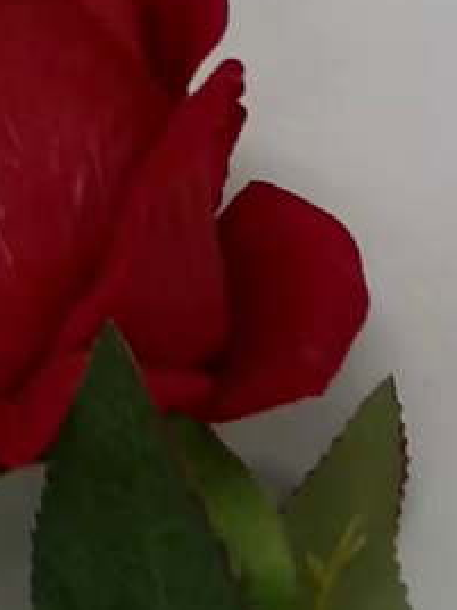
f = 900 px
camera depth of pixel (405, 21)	17.2 cm
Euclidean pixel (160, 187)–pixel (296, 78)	7.5 cm
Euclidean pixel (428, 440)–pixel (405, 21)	7.8 cm
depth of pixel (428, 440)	15.0 cm
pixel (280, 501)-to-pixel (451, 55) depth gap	2.4 cm
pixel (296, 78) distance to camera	16.7 cm
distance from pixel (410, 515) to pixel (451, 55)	8.4 cm
